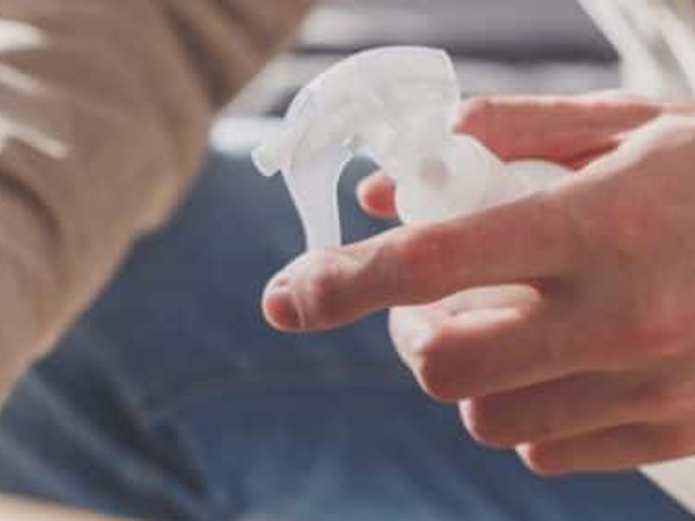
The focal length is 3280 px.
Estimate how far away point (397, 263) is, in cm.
84.3
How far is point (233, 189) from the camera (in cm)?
163.7
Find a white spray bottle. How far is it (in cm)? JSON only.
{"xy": [464, 177], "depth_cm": 90.4}
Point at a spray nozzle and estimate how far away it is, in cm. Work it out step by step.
Location: (386, 134)
Edge pixels: (259, 147), (527, 184)
Size in pixels = √((527 - 259)² + (184 - 147)²) = 271 px
Physical size ≈ 7.4 cm
Depth = focal length · physical size / size in pixels = 3280 · 7.4 / 271 = 89.6 cm
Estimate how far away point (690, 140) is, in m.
0.90
